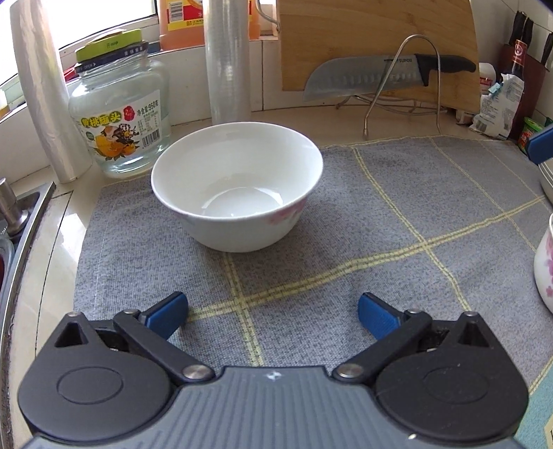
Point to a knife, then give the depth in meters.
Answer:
(375, 76), 0.261 meters

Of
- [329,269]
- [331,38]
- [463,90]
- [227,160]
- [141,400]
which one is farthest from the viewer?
[463,90]

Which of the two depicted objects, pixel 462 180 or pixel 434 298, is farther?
pixel 462 180

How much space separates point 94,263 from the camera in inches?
6.43

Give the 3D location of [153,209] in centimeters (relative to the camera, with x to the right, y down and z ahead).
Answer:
(-10.2, -1.3, 20.2)

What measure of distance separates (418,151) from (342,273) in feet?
0.711

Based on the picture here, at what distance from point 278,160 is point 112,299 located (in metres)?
0.154

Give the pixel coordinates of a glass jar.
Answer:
(119,113)

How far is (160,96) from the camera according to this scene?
209 mm

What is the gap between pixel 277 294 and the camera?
15.4 cm

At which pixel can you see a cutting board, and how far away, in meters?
(378,43), 0.247 meters

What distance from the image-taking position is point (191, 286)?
155 millimetres

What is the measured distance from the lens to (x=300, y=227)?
190 millimetres

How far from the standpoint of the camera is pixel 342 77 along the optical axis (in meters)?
0.255

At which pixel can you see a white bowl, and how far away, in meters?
(236,187), 0.200 meters

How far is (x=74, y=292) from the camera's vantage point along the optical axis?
0.480 ft

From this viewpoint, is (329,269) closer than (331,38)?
Yes

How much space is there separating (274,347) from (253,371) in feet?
0.255

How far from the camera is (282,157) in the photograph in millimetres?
188

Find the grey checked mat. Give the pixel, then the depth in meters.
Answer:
(399,222), 0.198 meters

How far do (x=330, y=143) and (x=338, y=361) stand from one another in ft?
0.743

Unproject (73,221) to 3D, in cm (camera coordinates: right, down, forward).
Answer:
(-19.2, -0.4, 19.3)
